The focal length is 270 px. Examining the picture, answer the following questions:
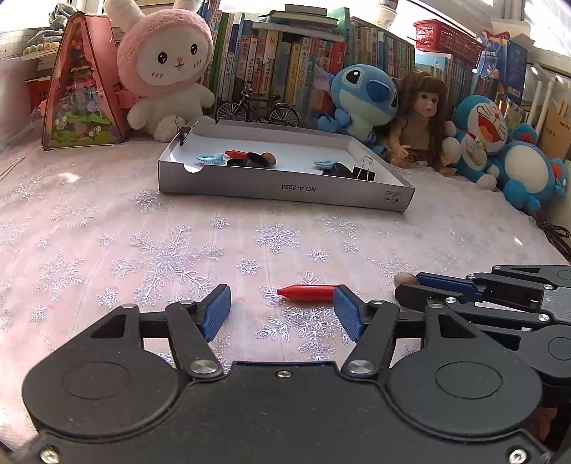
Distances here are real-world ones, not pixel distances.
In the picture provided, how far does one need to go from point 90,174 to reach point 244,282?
259mm

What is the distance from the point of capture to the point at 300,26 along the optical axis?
46.4cm

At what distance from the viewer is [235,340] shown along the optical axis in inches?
5.64

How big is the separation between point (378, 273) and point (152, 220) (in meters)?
0.206

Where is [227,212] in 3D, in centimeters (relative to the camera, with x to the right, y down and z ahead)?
(-5.5, -1.2, 25.3)

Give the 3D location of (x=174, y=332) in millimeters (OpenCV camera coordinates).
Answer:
(-35, 34, 75)

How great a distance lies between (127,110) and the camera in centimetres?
39.2

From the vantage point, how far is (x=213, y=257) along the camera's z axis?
0.657ft

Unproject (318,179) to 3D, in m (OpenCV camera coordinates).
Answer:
(0.037, -0.048, 0.278)

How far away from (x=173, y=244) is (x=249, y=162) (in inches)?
6.16

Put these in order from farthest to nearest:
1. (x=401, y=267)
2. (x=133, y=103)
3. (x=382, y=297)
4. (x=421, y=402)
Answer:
1. (x=133, y=103)
2. (x=401, y=267)
3. (x=382, y=297)
4. (x=421, y=402)

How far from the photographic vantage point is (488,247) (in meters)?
0.294

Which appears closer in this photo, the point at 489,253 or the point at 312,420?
the point at 312,420

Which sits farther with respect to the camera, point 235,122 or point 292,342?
point 235,122

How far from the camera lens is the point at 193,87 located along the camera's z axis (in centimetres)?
41.3

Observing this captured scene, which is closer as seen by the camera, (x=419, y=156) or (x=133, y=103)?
(x=133, y=103)

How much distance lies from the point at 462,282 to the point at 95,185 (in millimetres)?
369

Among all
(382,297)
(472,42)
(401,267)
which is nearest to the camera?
(382,297)

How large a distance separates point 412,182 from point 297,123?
0.271m

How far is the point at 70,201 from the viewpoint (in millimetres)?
217

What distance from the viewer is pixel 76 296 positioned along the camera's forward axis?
0.135 metres

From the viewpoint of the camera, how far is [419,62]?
22.60 inches
